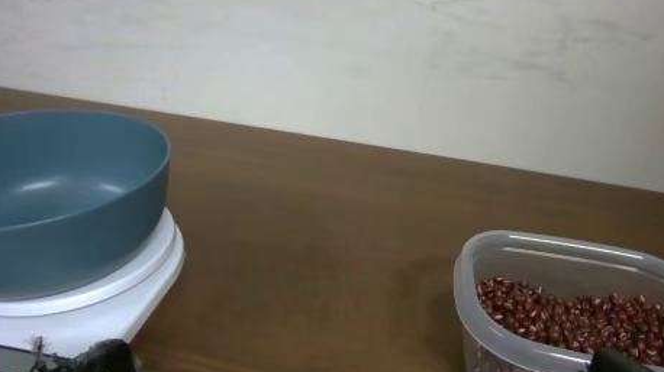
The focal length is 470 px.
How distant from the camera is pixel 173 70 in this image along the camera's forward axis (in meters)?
0.642

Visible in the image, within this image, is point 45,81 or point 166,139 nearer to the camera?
point 166,139

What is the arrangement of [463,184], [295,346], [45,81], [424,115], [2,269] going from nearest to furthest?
[2,269], [295,346], [463,184], [424,115], [45,81]

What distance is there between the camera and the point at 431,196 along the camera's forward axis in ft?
1.705

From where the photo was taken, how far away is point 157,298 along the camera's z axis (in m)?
0.328

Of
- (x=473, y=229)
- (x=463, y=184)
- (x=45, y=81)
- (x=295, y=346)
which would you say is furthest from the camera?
(x=45, y=81)

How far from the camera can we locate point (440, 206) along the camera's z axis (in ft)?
1.644

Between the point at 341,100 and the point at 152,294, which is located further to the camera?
the point at 341,100

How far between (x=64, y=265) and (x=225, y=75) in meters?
0.408

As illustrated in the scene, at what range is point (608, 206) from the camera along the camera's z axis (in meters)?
0.532

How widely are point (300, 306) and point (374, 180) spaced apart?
227 millimetres

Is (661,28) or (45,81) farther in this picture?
(45,81)

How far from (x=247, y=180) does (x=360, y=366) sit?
0.889ft

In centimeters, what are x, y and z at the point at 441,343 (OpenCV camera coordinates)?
(7.9, 11.3, 32.9)

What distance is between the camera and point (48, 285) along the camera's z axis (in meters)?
0.275

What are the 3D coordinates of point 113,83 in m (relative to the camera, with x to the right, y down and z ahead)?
(-0.299, -0.141, 0.670)

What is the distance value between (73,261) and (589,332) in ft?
1.028

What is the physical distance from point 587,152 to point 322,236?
1.225ft

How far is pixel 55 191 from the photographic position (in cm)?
37.8

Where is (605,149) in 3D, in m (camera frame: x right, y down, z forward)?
(0.346, -0.046, 0.570)

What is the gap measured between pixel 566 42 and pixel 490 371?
1.368 feet

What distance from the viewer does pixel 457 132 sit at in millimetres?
601

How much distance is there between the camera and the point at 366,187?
0.529m
